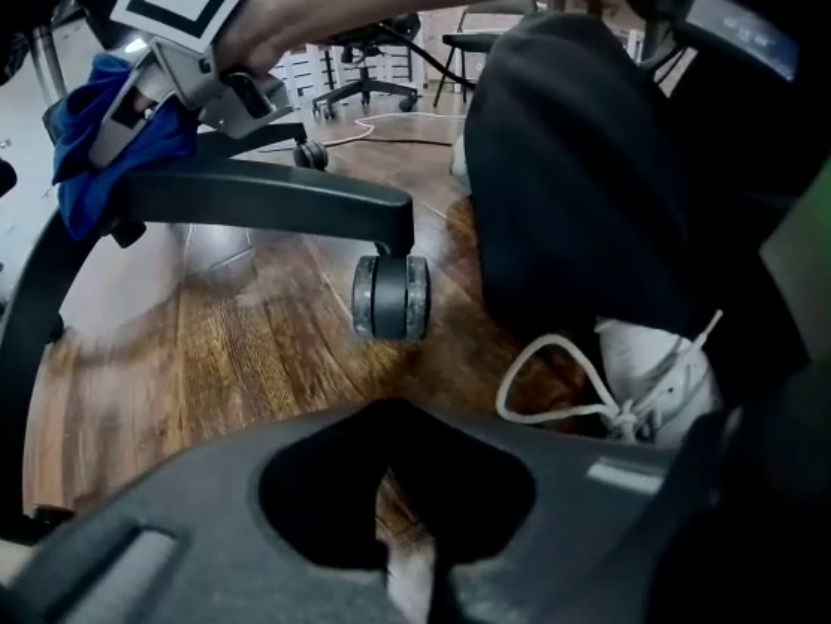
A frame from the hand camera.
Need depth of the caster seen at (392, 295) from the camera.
approximately 13.0 centimeters

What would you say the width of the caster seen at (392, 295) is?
approximately 4.5 centimeters

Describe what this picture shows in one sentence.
A gripper device held by a hand presses a blue cloth near the wheeled base of an office chair, with a person's leg and white shoe close by on a wooden floor.

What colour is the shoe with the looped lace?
It is white.

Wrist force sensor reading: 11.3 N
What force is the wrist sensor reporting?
The wrist sensor is reporting 11.3 N.

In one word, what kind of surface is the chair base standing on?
Floor

